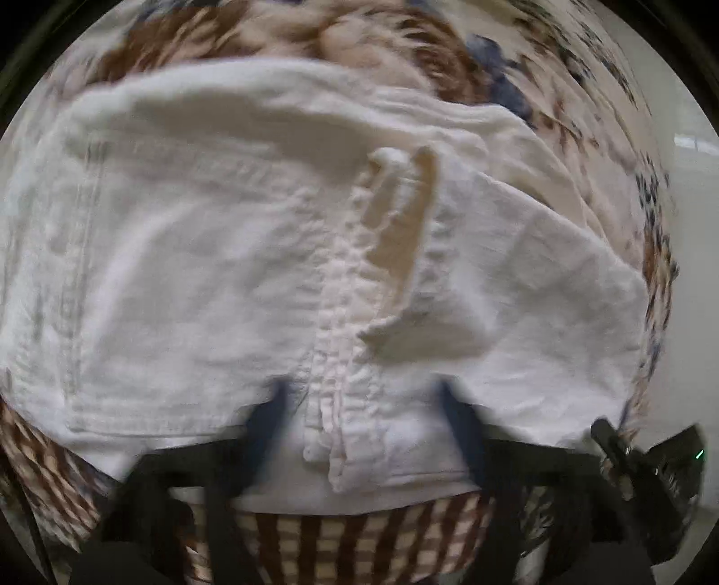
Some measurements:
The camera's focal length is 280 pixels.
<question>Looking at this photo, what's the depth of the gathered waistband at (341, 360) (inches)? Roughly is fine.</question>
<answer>Approximately 4in.</answer>
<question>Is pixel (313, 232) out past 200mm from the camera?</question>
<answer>no</answer>
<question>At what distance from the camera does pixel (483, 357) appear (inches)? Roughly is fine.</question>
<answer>Around 5in.</answer>
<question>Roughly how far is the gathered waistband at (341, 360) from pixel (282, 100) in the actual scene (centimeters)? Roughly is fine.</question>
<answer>I'd say 13cm.</answer>
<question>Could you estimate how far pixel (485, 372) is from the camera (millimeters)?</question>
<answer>Roughly 127mm from the viewpoint.</answer>
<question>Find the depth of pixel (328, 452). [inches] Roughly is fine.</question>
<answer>I'd say 4in.</answer>
